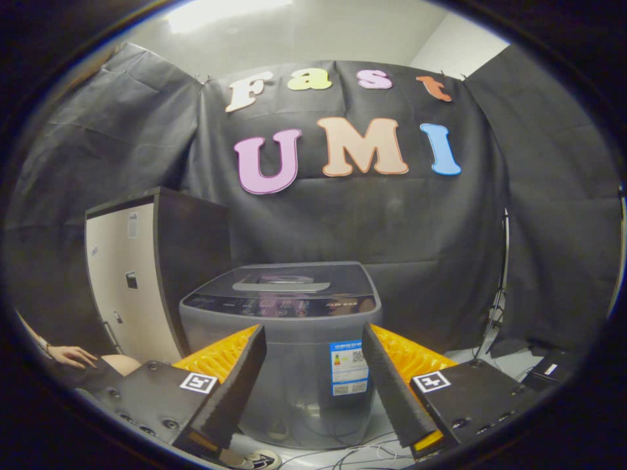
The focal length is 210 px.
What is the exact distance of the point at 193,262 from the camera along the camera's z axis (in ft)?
1.33

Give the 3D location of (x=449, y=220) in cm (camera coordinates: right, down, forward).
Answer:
(52.5, -7.1, 71.3)

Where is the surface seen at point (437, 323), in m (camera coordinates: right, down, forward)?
(0.533, 0.431, 0.731)

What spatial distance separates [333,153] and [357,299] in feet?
2.03

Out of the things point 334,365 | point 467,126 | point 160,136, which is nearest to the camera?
point 334,365

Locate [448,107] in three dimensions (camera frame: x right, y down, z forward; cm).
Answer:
(65.1, -73.6, 70.6)

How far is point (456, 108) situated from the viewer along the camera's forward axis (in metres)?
0.70

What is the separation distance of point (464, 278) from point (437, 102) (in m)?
0.96

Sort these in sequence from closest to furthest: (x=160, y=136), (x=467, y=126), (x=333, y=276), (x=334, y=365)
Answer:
(x=334, y=365), (x=333, y=276), (x=160, y=136), (x=467, y=126)

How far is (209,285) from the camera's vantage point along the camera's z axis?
42.8 cm

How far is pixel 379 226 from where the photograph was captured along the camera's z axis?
750 millimetres

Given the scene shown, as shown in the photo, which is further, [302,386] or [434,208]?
[434,208]

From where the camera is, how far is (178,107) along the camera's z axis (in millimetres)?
695

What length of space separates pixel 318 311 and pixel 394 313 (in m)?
0.58

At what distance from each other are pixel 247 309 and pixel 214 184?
2.387 ft

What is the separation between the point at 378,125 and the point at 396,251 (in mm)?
579

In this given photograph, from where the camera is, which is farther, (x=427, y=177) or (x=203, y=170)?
(x=203, y=170)

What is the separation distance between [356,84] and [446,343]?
4.790 feet

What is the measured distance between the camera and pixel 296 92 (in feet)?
2.57

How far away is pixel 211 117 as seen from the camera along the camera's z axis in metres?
0.82

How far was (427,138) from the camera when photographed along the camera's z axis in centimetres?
71.9

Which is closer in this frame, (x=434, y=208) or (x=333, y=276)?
(x=333, y=276)

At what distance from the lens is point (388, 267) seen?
742 millimetres
